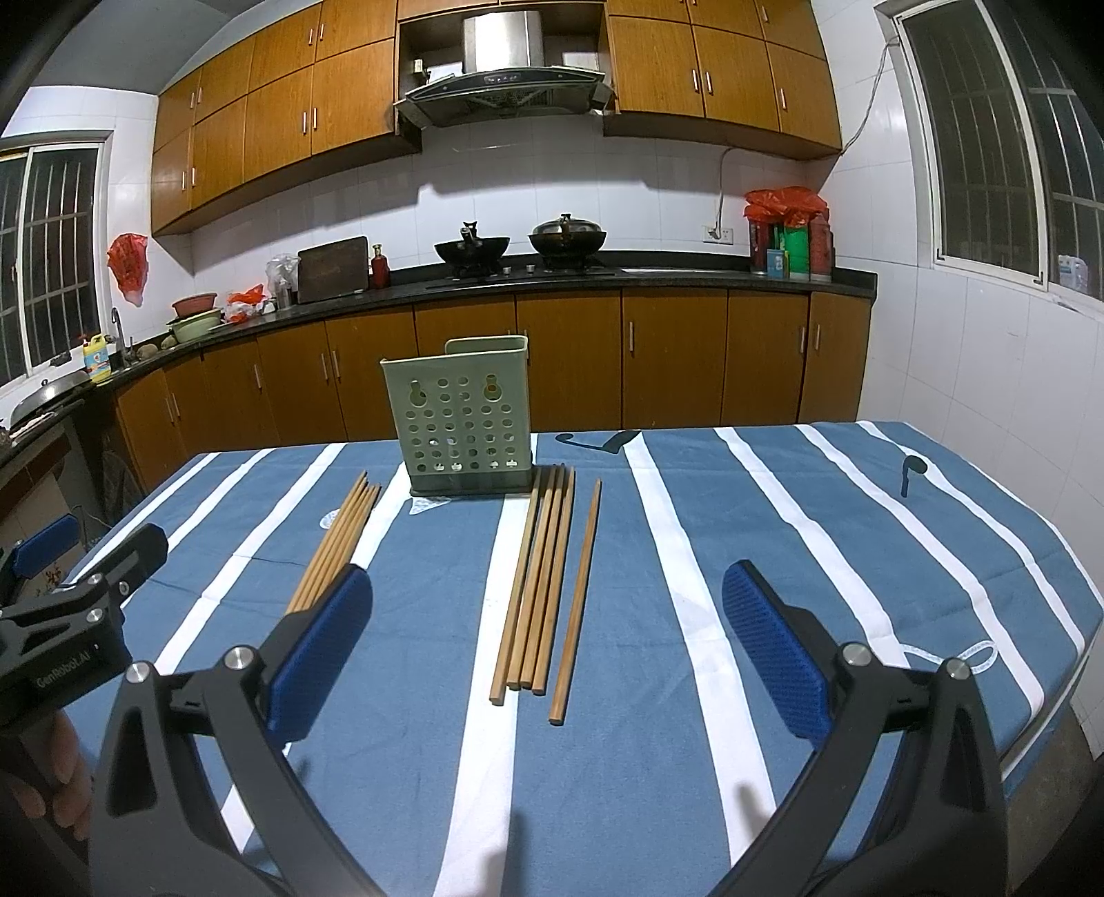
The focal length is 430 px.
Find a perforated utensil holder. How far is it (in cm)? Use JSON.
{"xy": [461, 403], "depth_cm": 38.0}
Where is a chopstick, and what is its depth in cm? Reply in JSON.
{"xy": [569, 493], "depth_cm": 40.8}
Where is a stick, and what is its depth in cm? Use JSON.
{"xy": [557, 711], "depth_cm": 20.2}
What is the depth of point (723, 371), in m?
1.56
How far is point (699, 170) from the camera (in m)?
1.69
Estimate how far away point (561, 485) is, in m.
0.42
